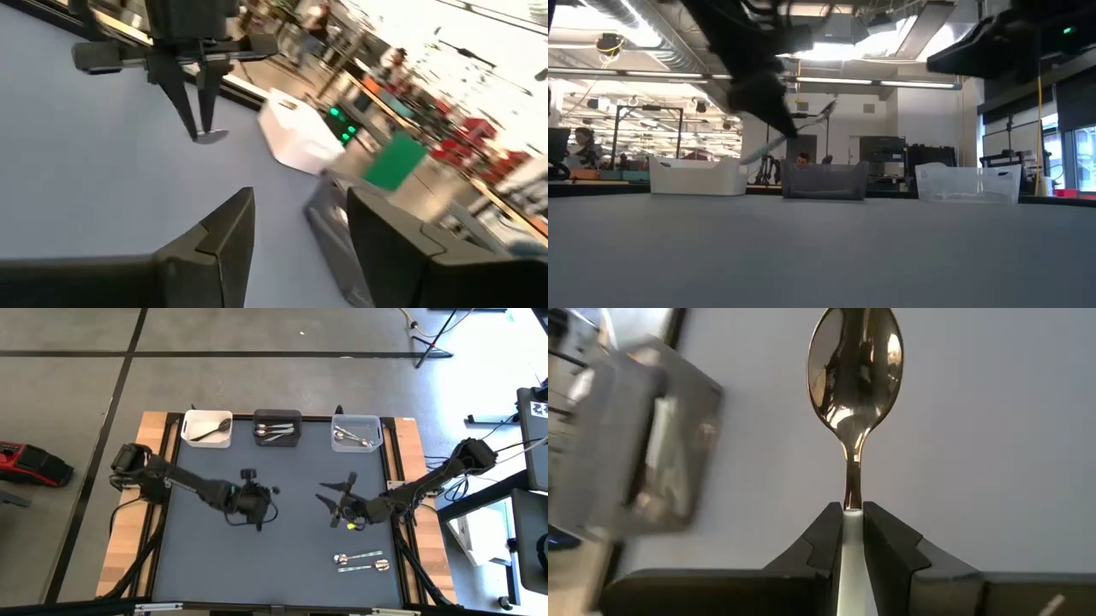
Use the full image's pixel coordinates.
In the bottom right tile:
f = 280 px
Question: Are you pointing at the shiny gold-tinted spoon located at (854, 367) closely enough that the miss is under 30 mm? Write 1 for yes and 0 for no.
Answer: 0

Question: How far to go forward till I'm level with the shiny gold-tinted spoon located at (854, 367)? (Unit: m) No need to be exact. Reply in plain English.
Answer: The remaining forward travel before the fingers are even with the shiny gold-tinted spoon located at (854, 367) is 0.01 m.

